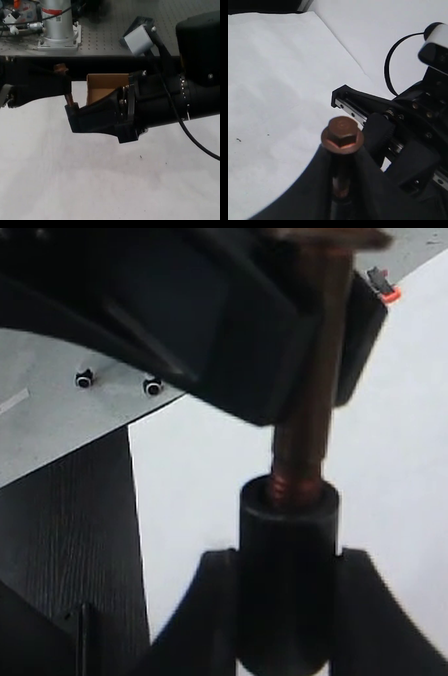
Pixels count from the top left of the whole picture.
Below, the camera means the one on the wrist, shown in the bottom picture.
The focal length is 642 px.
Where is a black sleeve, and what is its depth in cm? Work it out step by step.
Position in the image: (286, 572)
Endpoints: (239, 576), (334, 583)
Size in the image = √((334 - 239)² + (583 - 576)²) = 95 px
True size ≈ 1.6 cm
Depth = focal length × true size / size in the image = 642 × 1.6 / 95 = 10.8 cm
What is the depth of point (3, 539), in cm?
61.6
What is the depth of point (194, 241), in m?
0.102
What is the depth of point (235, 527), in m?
0.500
